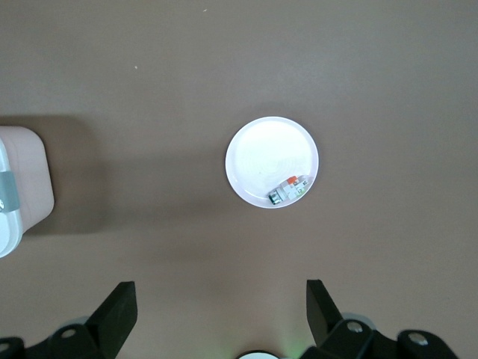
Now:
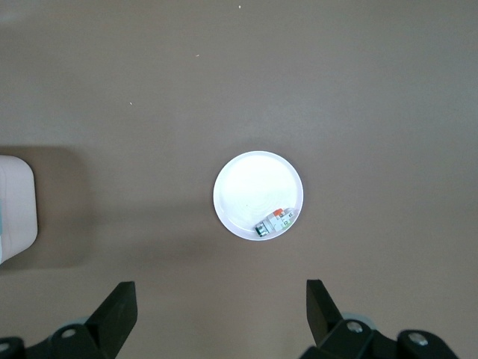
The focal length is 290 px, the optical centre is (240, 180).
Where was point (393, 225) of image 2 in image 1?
[412, 192]
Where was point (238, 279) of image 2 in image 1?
[251, 245]
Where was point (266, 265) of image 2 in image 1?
[279, 232]
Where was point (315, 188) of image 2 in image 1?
[331, 154]
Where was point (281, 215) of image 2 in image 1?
[296, 183]
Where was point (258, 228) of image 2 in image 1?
[272, 196]
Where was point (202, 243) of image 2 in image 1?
[215, 210]
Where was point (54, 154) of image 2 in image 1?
[62, 123]
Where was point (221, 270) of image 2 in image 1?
[234, 236]
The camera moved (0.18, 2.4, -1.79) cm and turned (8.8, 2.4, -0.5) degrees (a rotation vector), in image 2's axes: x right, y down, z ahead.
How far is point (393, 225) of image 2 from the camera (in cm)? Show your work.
Match in image 1: (412, 192)
Lens distortion: small
With the camera's turn undone = (412, 192) rotated by (-8.8, -2.4, 0.5) degrees = (399, 238)
Parallax in y = 238 - 225 = 13 px
Pixels from centre = 238 - 180 = 58 px
Depth = (focal length · move down - pixels from centre · move ahead) / parallax = (290 · 2.4 - 58 · (-1.79)) / 13 = (696 - (-103.82)) / 13 = 799.82 / 13 = 61.5 cm
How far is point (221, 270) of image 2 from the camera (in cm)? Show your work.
Match in image 1: (234, 236)
Lens distortion: small
With the camera's turn undone = (234, 236) rotated by (-8.8, -2.4, 0.5) degrees = (221, 284)
Parallax in y = 284 - 270 = 14 px
Pixels from centre = 284 - 180 = 104 px
Depth = (focal length · move down - pixels from centre · move ahead) / parallax = (290 · 2.4 - 104 · (-1.79)) / 14 = (696 - (-186.16)) / 14 = 882.16 / 14 = 63.0 cm
